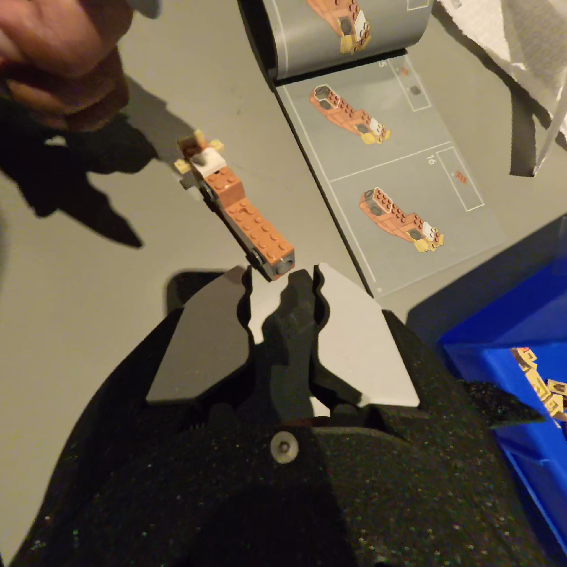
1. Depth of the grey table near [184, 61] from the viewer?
about 18.5 centimeters
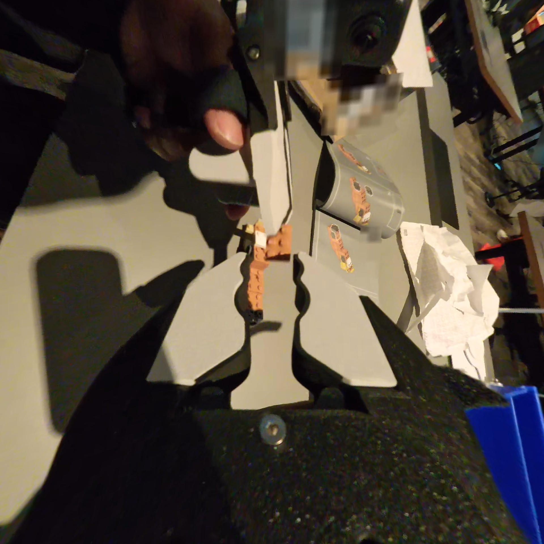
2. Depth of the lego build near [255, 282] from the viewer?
about 20.5 centimeters
